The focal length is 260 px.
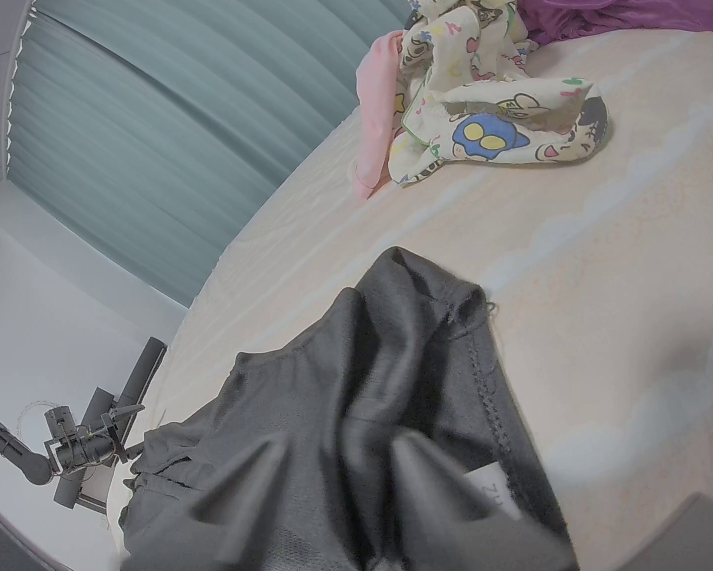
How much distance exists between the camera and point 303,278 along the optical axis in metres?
0.255

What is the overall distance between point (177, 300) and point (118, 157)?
1.467 meters

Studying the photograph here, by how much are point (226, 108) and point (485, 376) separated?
1.716 m

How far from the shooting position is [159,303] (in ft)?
6.553

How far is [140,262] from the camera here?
73.73 inches

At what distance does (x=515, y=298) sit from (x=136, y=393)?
2.445 meters

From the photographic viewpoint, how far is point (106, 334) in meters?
1.583

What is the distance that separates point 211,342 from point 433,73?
0.473 m

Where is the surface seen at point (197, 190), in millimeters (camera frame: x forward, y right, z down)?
(1528, -1078, -671)

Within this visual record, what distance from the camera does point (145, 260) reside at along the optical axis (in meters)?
1.867

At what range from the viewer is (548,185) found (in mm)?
110

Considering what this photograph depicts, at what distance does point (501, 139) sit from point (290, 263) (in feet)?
0.837

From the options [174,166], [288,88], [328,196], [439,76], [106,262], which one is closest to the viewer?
[439,76]

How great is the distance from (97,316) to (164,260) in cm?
80.0

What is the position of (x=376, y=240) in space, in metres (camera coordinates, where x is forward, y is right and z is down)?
(0.195, 0.015, -0.034)

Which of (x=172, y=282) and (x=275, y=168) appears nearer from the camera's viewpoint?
(x=275, y=168)

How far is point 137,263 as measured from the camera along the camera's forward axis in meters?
1.877

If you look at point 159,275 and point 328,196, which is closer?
point 328,196

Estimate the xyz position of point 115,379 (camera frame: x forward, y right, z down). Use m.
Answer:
(1.534, -2.016, 0.770)

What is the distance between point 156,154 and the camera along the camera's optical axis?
51.28 inches

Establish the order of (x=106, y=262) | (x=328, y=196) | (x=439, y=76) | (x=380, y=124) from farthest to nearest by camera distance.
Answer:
1. (x=106, y=262)
2. (x=328, y=196)
3. (x=380, y=124)
4. (x=439, y=76)

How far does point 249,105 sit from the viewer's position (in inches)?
47.33

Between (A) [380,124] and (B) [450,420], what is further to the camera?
(A) [380,124]
